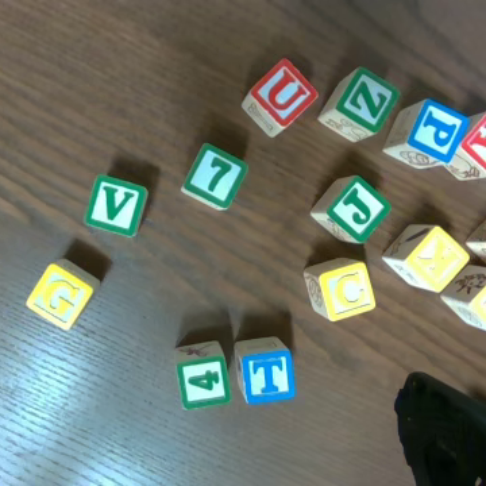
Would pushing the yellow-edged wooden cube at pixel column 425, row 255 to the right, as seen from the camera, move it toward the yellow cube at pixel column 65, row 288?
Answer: no
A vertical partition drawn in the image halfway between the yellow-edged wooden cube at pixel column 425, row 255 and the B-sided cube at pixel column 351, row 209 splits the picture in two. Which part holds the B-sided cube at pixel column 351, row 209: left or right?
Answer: left
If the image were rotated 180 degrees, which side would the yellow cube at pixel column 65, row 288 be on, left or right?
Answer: right
